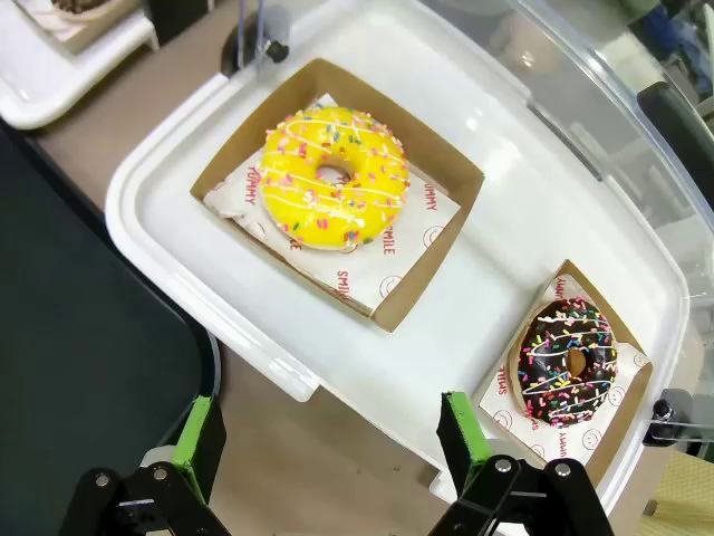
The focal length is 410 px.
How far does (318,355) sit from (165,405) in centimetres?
10.8

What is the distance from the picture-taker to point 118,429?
0.238m

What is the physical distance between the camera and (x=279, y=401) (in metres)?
0.238

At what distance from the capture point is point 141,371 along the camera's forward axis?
0.244 metres

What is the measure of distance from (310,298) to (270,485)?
0.396 feet

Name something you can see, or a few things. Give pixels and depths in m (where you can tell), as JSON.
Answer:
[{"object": "shallow brown cardboard square", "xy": [452, 185], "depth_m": 0.272}, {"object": "yellow donut", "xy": [331, 179]}]

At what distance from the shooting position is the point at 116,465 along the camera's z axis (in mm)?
233

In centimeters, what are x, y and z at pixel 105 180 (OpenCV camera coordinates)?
(-18.5, -7.6, 26.3)

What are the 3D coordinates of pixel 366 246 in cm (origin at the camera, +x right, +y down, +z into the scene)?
(1.0, -2.1, 25.2)

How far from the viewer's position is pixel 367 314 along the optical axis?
24.7 cm

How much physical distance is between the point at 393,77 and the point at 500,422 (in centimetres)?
26.9

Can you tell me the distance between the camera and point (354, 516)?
227 millimetres

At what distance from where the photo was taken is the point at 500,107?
0.303 m

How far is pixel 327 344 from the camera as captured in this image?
24.9cm

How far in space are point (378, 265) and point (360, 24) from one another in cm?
21.7
